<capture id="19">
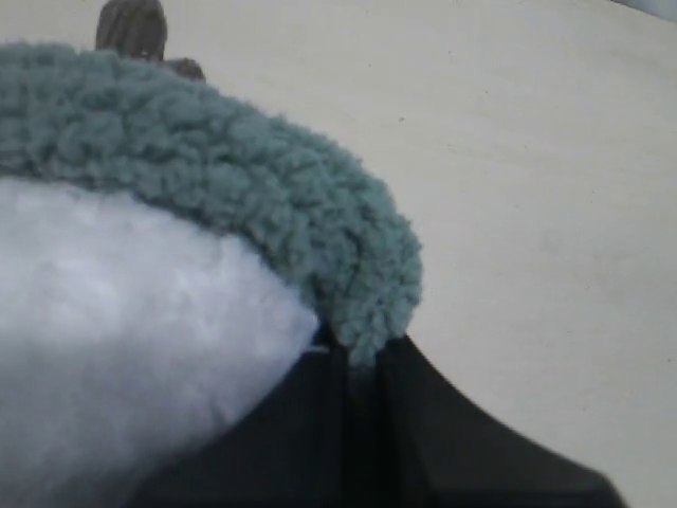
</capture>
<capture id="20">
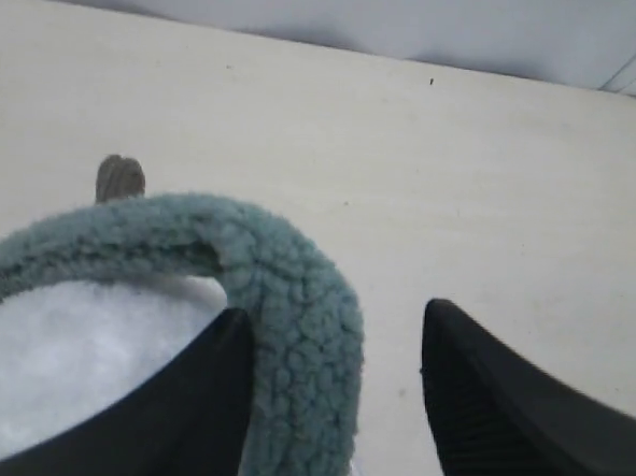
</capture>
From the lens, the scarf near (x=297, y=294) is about 12.3 centimetres away.
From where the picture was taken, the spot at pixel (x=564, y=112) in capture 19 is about 40.1 centimetres away.
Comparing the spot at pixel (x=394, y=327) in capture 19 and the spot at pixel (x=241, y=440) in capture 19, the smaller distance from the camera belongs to the spot at pixel (x=241, y=440) in capture 19.
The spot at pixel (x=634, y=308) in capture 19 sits 35.8 centimetres from the camera.
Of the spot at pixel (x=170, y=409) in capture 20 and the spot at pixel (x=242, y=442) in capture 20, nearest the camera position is the spot at pixel (x=170, y=409) in capture 20.
